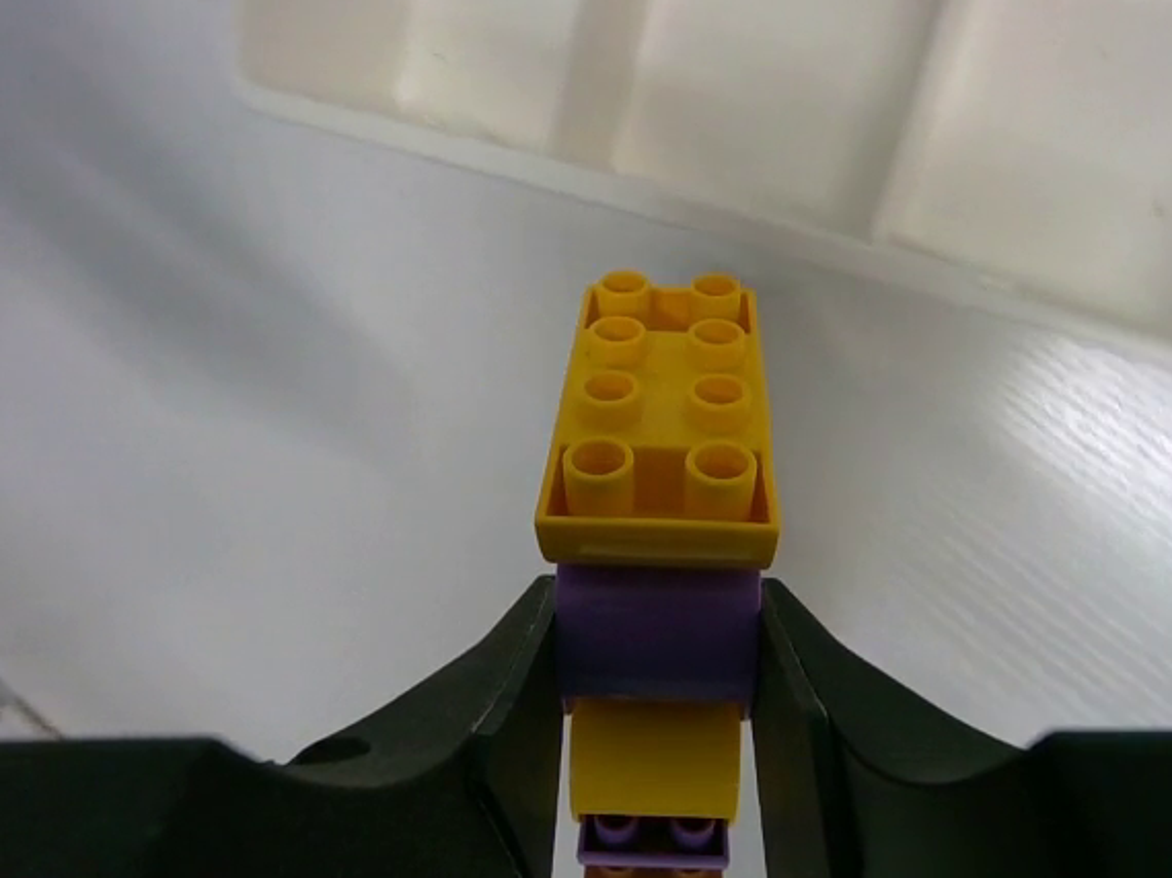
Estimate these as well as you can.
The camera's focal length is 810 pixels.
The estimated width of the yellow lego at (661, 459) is 32 millimeters.
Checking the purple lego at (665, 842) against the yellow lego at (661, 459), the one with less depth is the yellow lego.
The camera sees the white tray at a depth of 203 millimeters.
